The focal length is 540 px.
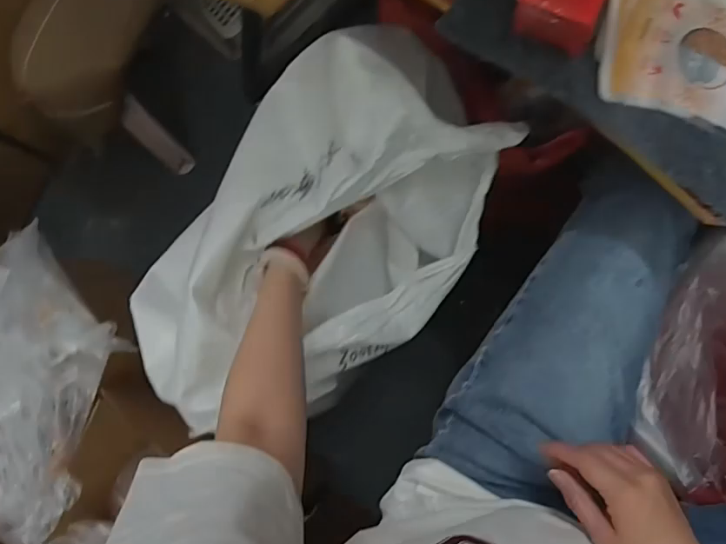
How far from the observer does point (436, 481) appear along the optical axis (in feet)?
1.483

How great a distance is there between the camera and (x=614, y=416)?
0.442m

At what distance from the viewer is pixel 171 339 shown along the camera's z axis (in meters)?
0.505

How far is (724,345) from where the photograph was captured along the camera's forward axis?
0.617 m

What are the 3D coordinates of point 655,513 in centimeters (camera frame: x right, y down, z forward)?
(18.0, 15.9, 28.2)

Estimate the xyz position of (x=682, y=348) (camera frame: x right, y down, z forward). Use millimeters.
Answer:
(323, 78, 473)

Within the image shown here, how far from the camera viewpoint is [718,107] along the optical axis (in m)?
0.333

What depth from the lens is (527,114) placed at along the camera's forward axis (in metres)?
0.677

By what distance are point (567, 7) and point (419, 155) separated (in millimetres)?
204

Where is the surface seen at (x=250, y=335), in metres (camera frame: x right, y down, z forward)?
(-0.100, 0.053, 0.459)

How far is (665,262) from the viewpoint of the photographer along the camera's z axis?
44.2 cm

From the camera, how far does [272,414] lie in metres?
0.406

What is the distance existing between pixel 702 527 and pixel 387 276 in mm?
441

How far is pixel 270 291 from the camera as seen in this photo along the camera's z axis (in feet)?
1.613

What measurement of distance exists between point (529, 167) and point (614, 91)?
0.275m
